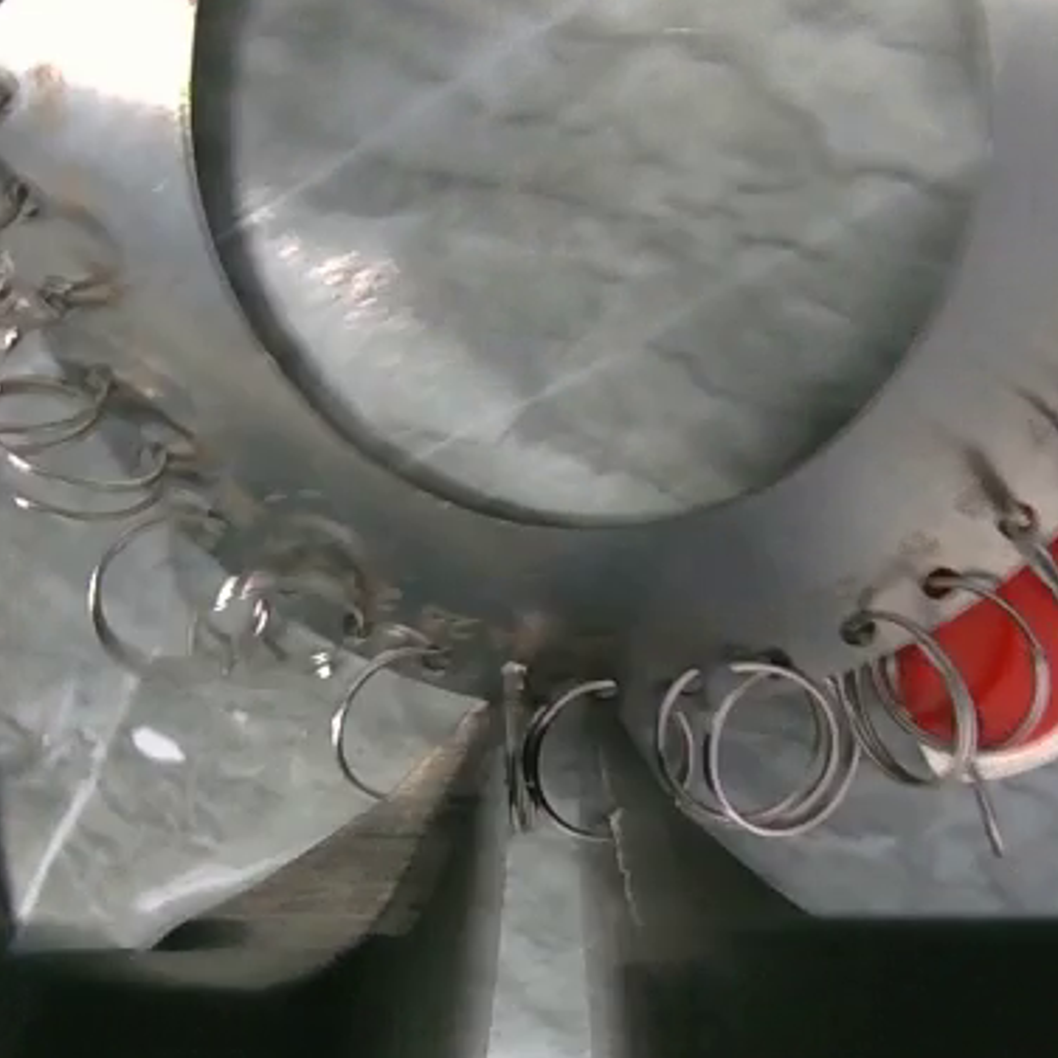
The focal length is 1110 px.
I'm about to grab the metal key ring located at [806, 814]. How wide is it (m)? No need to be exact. Approximately 0.02 metres
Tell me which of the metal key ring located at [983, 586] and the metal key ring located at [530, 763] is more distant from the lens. The metal key ring located at [530, 763]
